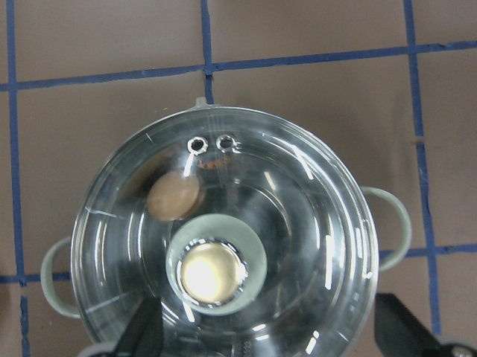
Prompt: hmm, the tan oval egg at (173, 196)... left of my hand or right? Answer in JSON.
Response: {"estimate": "left"}

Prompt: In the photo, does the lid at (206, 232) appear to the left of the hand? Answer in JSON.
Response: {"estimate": true}

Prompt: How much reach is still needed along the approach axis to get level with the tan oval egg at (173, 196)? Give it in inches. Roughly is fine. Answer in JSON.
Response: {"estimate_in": 7}

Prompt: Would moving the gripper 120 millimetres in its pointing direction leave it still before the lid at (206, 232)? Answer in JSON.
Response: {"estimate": false}

